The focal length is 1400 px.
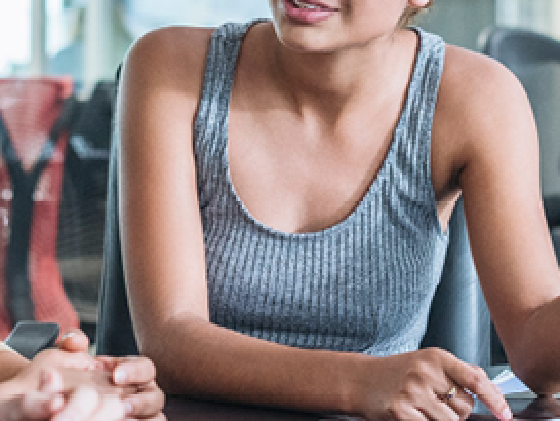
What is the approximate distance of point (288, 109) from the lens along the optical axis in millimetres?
1811

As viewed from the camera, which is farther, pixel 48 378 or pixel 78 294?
pixel 78 294

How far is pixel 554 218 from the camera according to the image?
2.59 meters

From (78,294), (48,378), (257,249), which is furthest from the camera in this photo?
(78,294)

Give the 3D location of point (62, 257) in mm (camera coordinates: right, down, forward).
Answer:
(-499, 108, 3196)

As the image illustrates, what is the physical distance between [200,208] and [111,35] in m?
2.02

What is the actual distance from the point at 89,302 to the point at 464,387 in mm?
1940

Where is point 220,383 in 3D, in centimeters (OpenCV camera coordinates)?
(-6, 18, 144)

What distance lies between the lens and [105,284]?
5.82 ft

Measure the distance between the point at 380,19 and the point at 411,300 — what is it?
35 centimetres

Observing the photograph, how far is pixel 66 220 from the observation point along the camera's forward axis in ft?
10.6

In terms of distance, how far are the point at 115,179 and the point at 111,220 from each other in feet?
0.19

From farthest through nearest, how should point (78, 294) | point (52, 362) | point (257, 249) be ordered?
point (78, 294)
point (257, 249)
point (52, 362)

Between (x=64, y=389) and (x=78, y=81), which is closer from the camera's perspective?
(x=64, y=389)

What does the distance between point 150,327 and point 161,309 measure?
0.08ft

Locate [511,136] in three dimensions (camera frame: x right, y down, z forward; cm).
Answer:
(29, -9, 175)

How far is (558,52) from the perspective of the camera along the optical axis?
3.02 meters

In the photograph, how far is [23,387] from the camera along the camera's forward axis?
4.18 feet

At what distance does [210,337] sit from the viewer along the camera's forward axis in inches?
58.7

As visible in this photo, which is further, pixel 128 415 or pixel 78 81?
pixel 78 81

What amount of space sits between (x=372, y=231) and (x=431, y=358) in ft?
1.42

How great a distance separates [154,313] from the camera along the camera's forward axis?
5.18ft

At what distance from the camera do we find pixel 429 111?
5.84ft
